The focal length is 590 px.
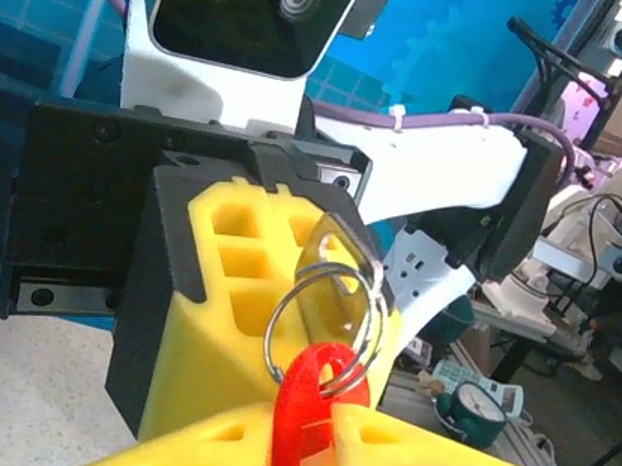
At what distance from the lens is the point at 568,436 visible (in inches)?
109.99

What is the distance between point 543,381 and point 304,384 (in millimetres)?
3454

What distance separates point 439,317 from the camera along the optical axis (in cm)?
102.3

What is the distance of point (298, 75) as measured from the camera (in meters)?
0.147

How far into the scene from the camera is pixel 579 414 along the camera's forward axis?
3.060m

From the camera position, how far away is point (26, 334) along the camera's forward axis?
2.112ft

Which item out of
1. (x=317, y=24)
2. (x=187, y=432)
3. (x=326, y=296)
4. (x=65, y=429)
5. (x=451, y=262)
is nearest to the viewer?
(x=187, y=432)

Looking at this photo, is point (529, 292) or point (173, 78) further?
point (529, 292)

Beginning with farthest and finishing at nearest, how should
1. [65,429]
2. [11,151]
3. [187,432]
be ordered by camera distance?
[11,151] → [65,429] → [187,432]

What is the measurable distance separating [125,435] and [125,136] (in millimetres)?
529

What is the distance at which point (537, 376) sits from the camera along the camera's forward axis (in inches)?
127.16

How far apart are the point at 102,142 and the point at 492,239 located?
0.362m

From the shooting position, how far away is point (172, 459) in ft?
0.236

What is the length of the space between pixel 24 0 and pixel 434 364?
2.684 feet

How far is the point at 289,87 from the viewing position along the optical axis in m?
0.165

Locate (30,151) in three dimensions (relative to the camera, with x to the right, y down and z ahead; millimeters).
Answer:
(-63, -18, 129)

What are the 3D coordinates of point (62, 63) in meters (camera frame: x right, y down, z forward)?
(-0.270, -0.184, 0.620)

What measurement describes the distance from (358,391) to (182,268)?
0.038 m

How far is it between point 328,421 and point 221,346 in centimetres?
2.2

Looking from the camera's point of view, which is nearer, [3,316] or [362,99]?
[3,316]

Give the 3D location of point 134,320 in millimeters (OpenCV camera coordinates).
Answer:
(-37, 18, 122)

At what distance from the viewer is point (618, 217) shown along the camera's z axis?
0.715 meters
